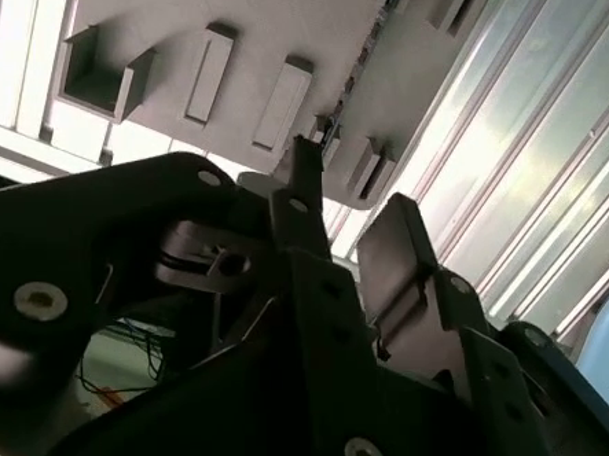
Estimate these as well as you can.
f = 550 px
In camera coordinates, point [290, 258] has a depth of 9.5 centimetres.
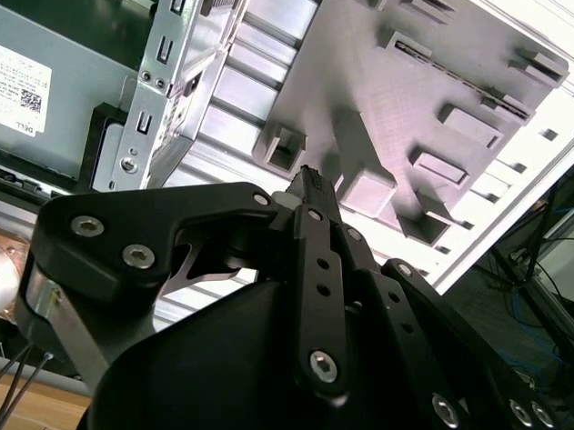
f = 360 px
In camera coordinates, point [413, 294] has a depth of 11.3 centimetres.
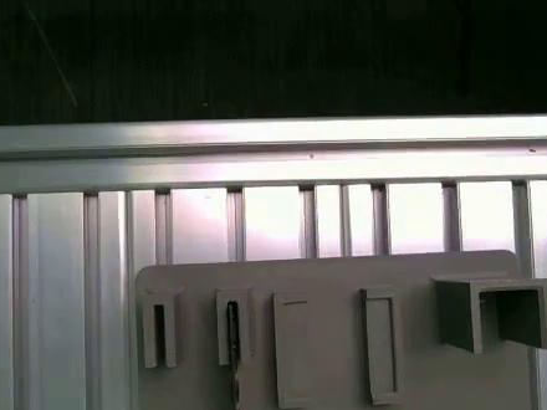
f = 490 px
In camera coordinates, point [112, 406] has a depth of 25.3 centimetres.
